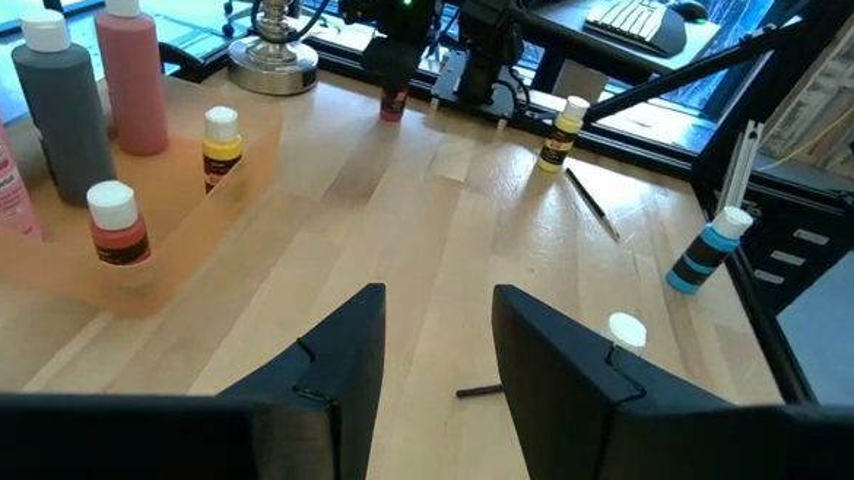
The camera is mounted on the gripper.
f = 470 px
- What is the distance that the fingertips are from the orange tray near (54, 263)? Answer in centimeters. Reply in plain English.
- From the end effector fingertips to the orange tray it is 32.4 centimetres.
